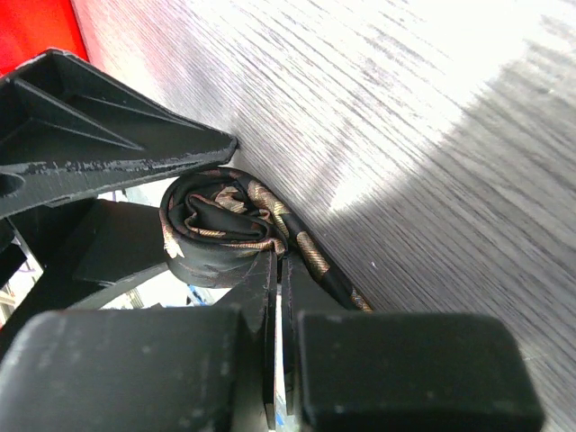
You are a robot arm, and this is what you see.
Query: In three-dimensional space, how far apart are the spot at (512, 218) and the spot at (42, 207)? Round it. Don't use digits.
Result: Eighteen centimetres.
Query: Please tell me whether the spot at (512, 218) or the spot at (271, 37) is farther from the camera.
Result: The spot at (271, 37).
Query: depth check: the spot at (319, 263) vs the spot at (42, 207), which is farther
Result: The spot at (42, 207).
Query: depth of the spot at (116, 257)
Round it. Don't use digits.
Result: Eighteen centimetres.
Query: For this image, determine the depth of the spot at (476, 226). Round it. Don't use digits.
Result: Eight centimetres.
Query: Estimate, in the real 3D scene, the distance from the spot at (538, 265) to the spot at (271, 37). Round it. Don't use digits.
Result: Nine centimetres.
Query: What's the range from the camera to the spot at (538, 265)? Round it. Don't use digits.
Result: Seven centimetres.
